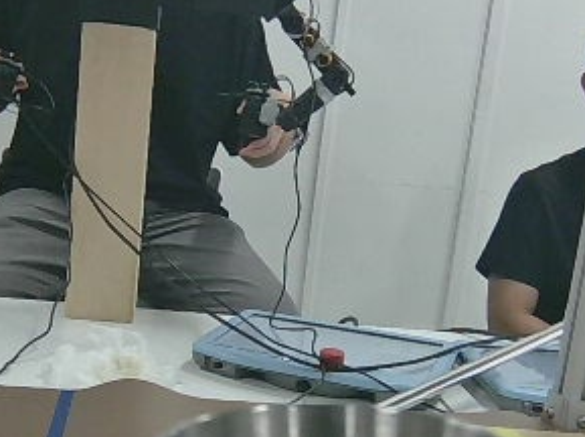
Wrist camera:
For this image, determine the depth of the spot at [413, 261]. Report lengths in meters. -> Approximately 2.72 meters.
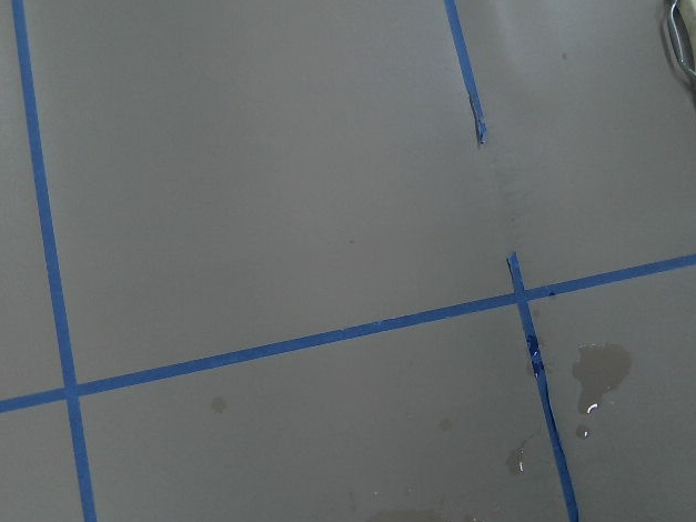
For this image, determine the depth of the spot at [169, 104]. Report lengths in meters. -> Approximately 0.47 meters.
